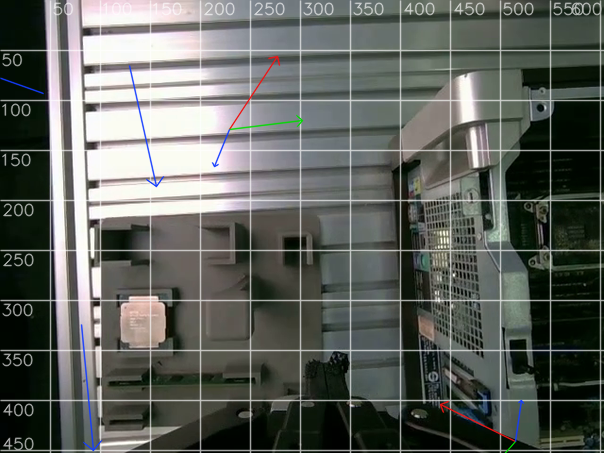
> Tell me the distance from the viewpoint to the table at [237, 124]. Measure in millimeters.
384 millimeters.
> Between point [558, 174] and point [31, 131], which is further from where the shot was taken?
Point [31, 131].
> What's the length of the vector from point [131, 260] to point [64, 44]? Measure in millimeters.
245 millimeters.
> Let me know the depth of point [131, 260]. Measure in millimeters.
337 millimeters.
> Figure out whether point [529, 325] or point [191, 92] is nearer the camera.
Point [529, 325].
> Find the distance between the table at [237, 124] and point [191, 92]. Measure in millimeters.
58 millimeters.
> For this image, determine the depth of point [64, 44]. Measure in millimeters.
386 millimeters.
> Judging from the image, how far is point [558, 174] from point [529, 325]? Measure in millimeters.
228 millimeters.
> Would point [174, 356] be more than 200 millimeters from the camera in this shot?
Yes.
